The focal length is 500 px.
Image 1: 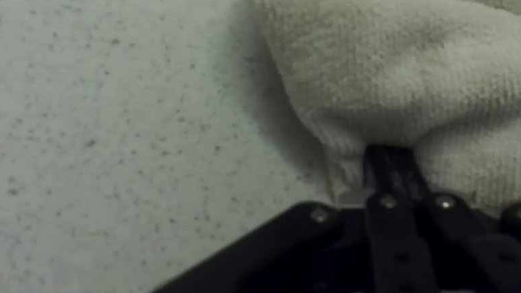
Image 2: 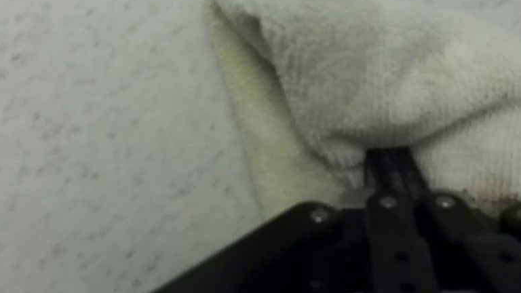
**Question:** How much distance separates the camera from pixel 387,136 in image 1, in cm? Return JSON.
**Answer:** {"result_cm": 15.2}

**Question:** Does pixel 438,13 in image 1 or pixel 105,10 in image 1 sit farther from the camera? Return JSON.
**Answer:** {"result": "pixel 105,10 in image 1"}

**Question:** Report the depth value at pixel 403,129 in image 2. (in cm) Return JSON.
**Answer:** {"result_cm": 14.4}

